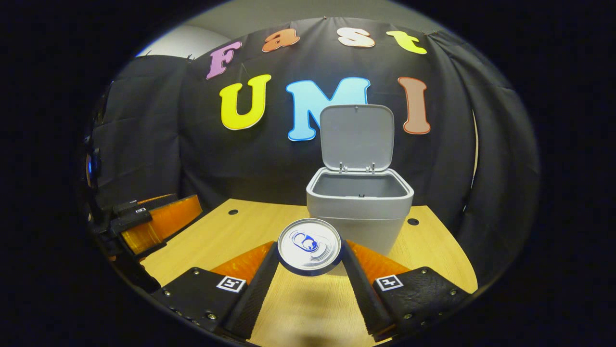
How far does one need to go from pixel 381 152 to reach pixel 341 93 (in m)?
0.330

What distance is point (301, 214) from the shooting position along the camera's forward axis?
61.0 centimetres

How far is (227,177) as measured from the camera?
74.6 cm

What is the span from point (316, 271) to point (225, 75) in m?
0.986

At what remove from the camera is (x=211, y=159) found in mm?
722

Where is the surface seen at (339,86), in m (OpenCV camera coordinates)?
(0.117, -0.415, 0.494)

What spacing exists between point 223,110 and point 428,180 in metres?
1.098

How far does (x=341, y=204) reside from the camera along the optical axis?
0.744 ft

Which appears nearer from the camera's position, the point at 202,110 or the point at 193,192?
the point at 202,110

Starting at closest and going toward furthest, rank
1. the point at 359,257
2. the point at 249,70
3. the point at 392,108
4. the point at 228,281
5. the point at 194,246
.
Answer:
the point at 228,281
the point at 359,257
the point at 194,246
the point at 392,108
the point at 249,70

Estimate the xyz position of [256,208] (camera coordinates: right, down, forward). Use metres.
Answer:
(-0.249, 0.159, 0.663)

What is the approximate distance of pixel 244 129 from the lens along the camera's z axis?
63.6cm

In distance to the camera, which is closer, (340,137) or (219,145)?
(340,137)

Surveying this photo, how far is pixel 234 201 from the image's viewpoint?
743mm

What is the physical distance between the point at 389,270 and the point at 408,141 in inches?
24.88

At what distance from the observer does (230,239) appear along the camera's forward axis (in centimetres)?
43.5

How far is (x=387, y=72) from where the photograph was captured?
43.3 centimetres

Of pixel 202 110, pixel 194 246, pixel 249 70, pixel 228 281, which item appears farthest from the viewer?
pixel 202 110

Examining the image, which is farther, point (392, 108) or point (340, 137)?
point (392, 108)

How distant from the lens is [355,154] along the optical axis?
0.393 m

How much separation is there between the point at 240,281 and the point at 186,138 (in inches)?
39.39

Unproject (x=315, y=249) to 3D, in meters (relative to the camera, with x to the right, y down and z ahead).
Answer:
(0.005, 0.072, 0.123)

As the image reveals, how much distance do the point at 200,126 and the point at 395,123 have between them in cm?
99.2
